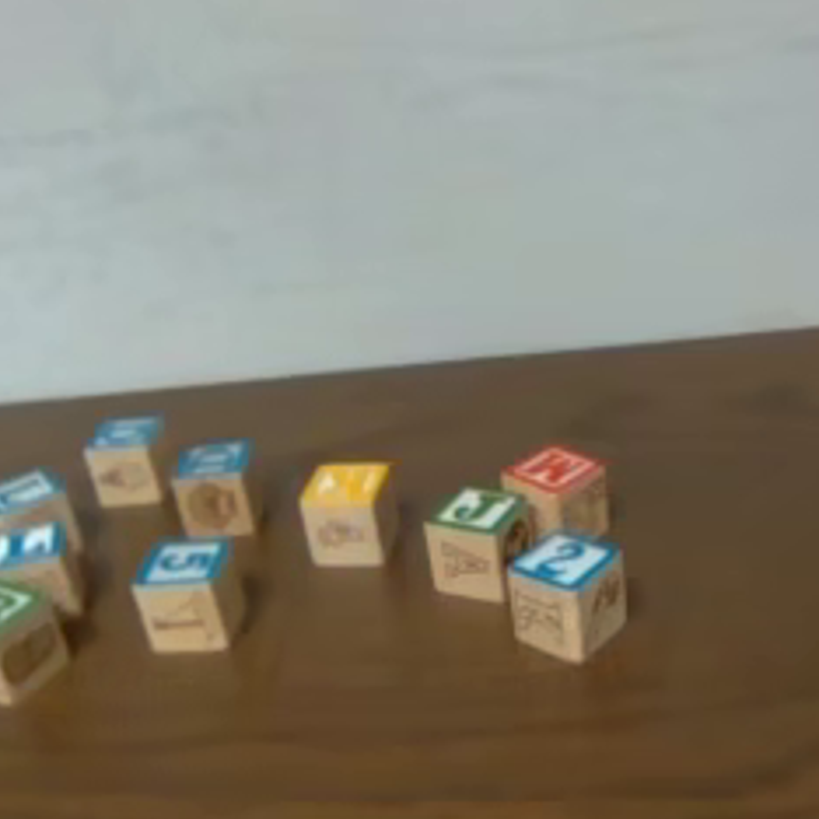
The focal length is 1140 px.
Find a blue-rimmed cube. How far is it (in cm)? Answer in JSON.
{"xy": [190, 600], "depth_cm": 40.4}
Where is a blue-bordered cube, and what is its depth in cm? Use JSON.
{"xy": [120, 449], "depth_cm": 50.4}
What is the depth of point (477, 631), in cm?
40.7
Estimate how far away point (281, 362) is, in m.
0.631
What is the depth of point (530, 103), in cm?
55.9
